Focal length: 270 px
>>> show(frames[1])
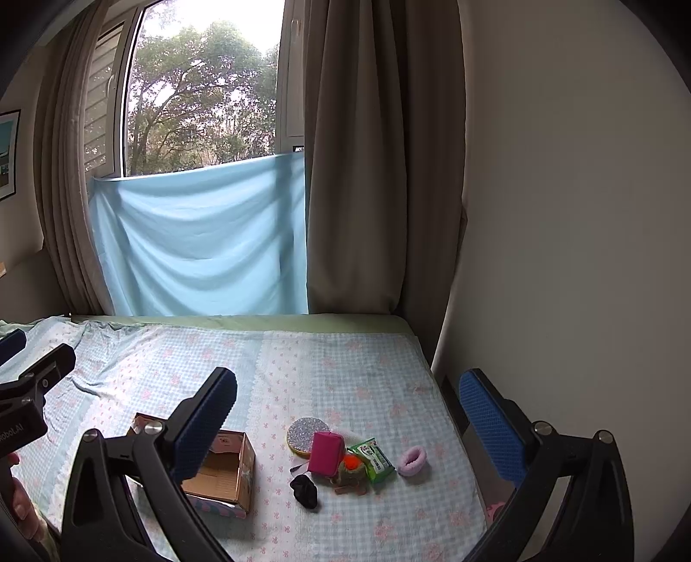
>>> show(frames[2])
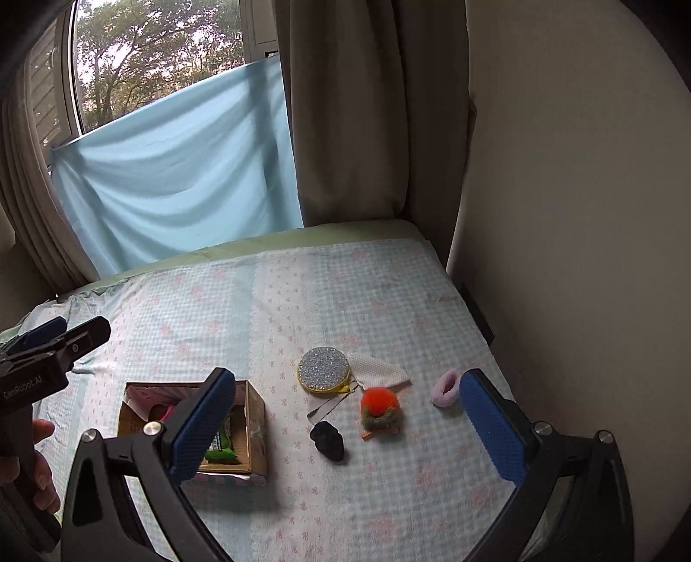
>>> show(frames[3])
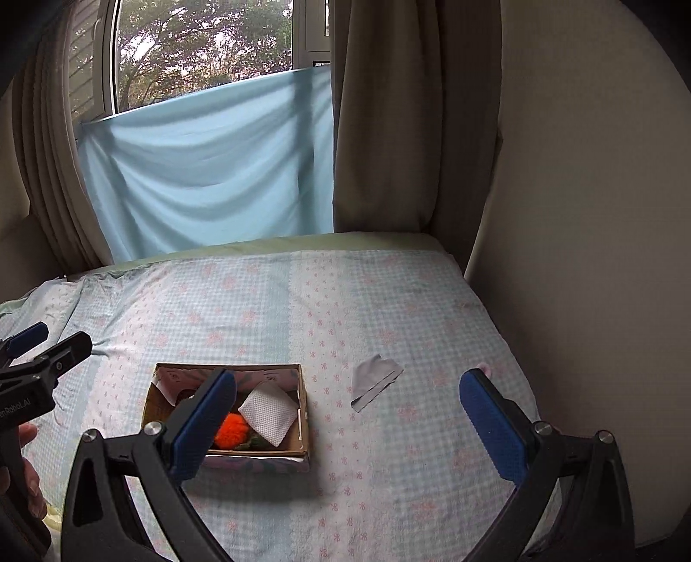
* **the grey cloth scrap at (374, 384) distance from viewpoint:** 0.516 m
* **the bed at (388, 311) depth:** 0.660 m
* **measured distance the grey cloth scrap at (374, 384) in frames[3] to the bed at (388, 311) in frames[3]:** 0.206 m
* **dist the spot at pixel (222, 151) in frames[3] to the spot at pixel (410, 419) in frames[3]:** 1.086 m
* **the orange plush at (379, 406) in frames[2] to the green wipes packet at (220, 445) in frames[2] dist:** 0.298 m
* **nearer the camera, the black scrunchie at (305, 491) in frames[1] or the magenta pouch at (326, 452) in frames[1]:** The black scrunchie
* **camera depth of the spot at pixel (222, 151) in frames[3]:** 0.855 m
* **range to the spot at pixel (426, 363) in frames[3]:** 0.546 m
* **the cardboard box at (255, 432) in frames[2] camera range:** 0.384 m
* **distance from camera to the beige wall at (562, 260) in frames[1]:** 0.403 m
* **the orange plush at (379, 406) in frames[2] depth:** 0.412 m
